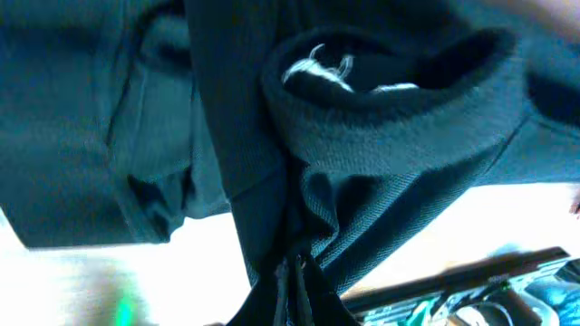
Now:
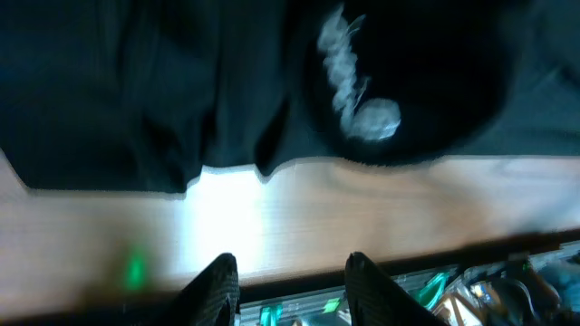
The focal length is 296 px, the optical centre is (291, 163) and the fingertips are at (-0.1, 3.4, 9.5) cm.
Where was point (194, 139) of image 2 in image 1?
[176, 194]
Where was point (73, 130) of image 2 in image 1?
[69, 189]
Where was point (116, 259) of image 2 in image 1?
[106, 304]
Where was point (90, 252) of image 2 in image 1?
[80, 299]
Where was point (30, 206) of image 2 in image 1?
[27, 259]
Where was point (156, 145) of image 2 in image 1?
[140, 201]
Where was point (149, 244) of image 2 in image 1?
[136, 289]
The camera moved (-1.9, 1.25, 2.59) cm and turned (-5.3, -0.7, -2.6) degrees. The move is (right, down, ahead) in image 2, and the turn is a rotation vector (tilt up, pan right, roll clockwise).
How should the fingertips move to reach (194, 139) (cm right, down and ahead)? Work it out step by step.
Match in image 1: (176, 194)
Lens distortion: small
Without the rotation = (176, 194) rotated by (5.3, 0.7, 2.6) degrees = (180, 161)
Parallax in y = 161 - 139 = 22 px
Pixels from centre = 161 - 163 = -2 px
Depth = (focal length * move down - pixels from centre * move ahead) / parallax = (296 * 1.25 - (-2) * 2.59) / 22 = (370 - (-5.18)) / 22 = 375.18 / 22 = 17.1 cm
Right of the camera = (x - centre x) * depth / focal length = (194 - 291) * 17.1 / 296 = -5.6 cm
Down from the camera = (y - centre y) * depth / focal length = (139 - 163) * 17.1 / 296 = -1.4 cm
From the fingertips = (right, down, depth) - fingertips = (-5.6, -1.4, 17.1) - (-0.1, 3.4, 9.5) = (-5.5, -4.8, 7.6) cm
Between the fingers? no
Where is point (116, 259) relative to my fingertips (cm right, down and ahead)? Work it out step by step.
Match in image 1: (106, 304)
Lens distortion: small
Without the rotation = (106, 304) rotated by (5.3, 0.7, 2.6) degrees = (112, 263)
Parallax in x = 112 - 116 = -4 px, too small to triangulate
Estimated depth: about 22.2 cm
Right of the camera: about -13.4 cm
Down from the camera: about 7.3 cm
From the fingertips = (right, down, depth) - fingertips = (-13.4, 7.3, 22.2) - (-0.1, 3.4, 9.5) = (-13.3, 3.9, 12.7) cm
Between the fingers? no
